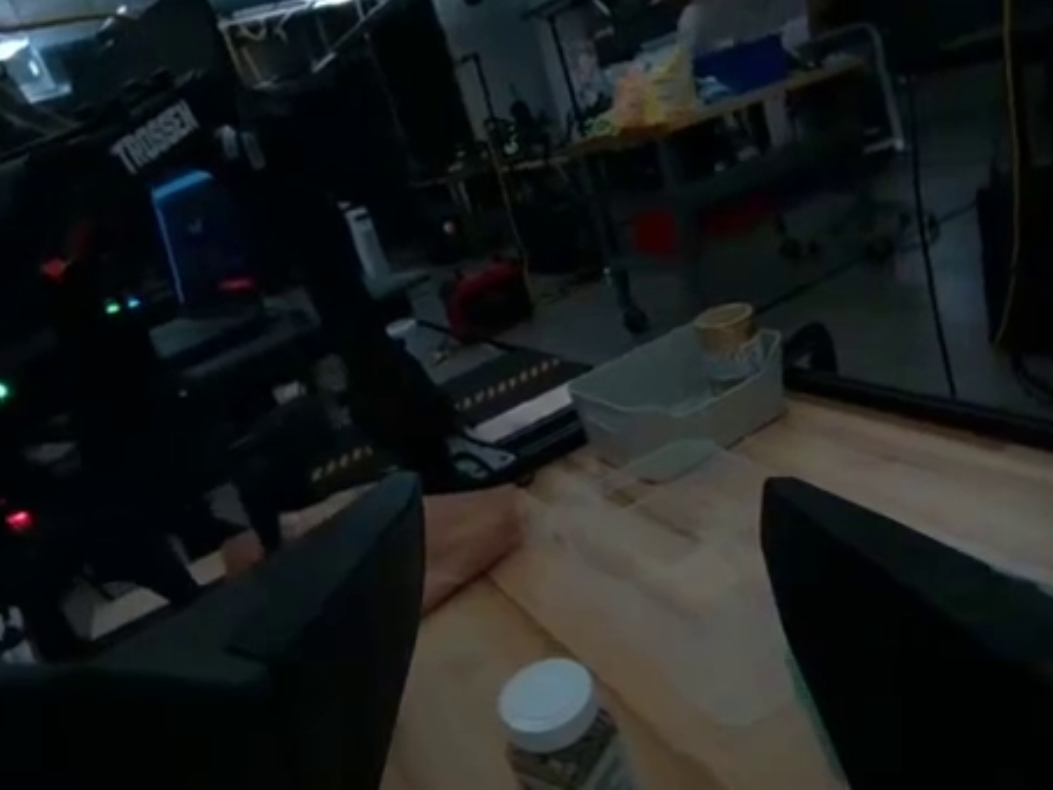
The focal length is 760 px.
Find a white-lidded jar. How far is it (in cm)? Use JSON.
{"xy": [566, 753], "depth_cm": 33.7}
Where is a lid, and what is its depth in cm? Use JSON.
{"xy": [545, 704], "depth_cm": 34.6}
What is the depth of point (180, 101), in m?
0.498
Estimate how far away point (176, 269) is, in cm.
142.0
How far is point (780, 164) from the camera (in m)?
3.494
